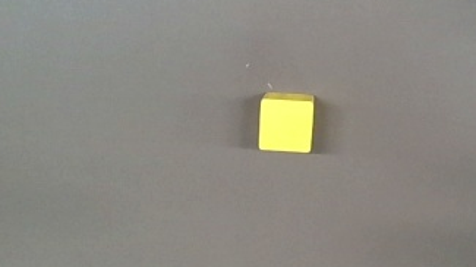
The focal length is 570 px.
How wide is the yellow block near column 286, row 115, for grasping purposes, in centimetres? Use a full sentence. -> Side to side, the width of the yellow block near column 286, row 115 is about 4.9 cm.
